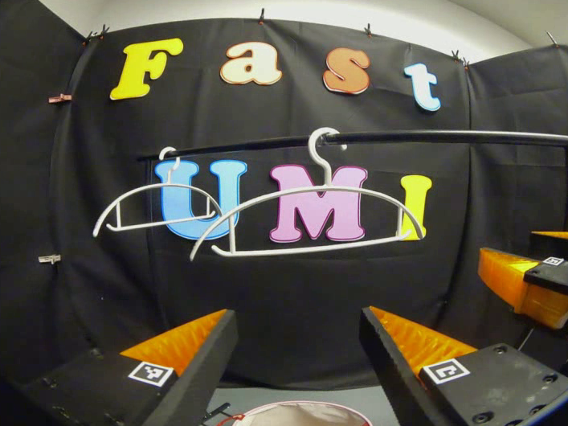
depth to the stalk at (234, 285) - Not in frame
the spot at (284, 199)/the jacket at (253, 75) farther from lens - Not in this picture
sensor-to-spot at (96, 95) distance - 747 millimetres
